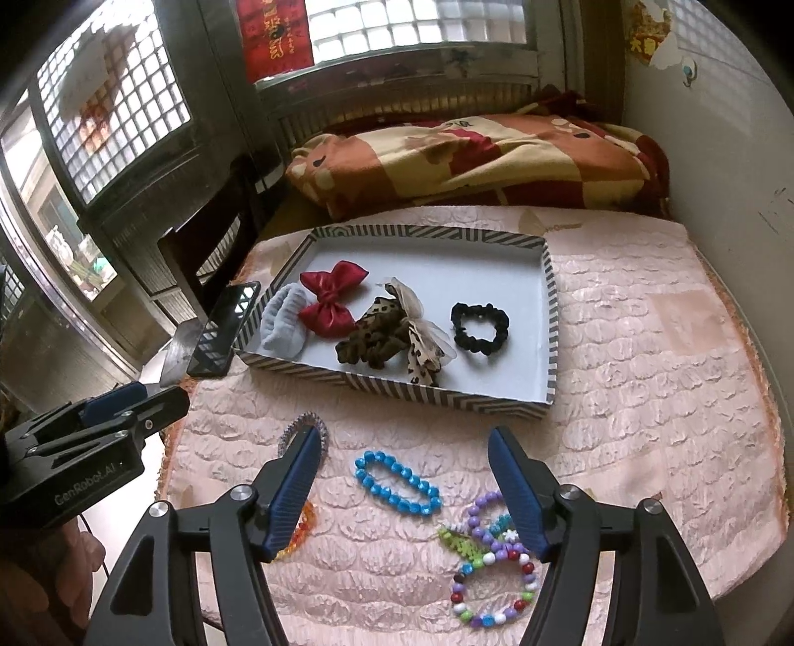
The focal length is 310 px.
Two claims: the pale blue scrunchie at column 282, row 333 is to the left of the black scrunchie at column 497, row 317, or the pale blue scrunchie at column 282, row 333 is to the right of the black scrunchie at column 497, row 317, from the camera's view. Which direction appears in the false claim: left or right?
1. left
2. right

2

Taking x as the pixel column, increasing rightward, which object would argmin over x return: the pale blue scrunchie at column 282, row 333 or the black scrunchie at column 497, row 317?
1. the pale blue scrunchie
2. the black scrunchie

1

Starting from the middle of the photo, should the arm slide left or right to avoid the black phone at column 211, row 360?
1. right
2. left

1

